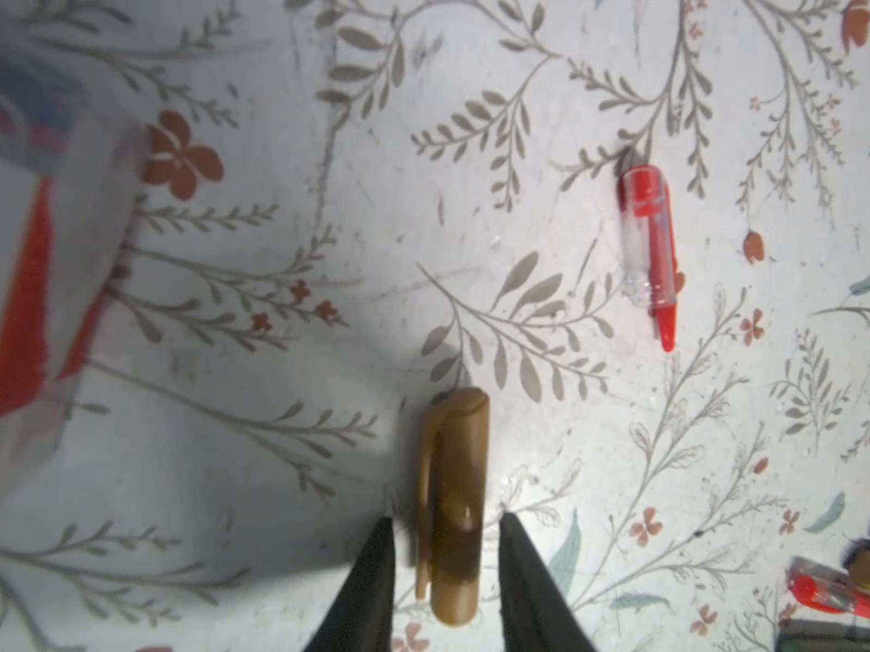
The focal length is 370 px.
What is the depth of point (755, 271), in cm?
12.3
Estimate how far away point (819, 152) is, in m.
0.123
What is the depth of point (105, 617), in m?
0.079
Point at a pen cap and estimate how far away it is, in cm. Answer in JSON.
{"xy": [648, 268], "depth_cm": 10.5}
